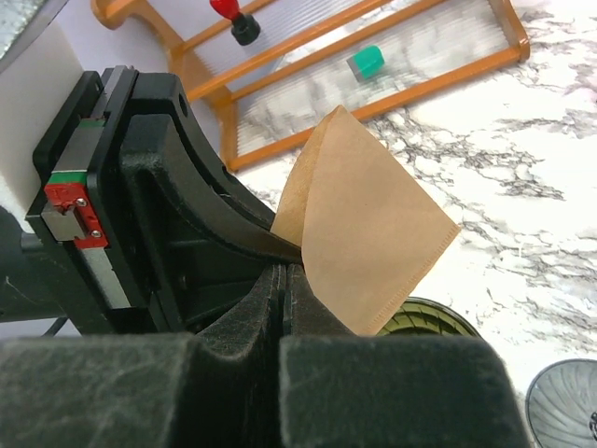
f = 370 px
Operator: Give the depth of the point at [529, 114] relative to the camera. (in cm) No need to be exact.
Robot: 47 centimeters
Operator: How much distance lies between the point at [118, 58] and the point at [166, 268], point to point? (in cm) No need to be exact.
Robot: 58 centimeters
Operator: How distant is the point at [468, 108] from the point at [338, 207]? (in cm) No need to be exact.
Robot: 46 centimeters
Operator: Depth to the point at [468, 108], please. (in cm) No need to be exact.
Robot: 51 centimeters
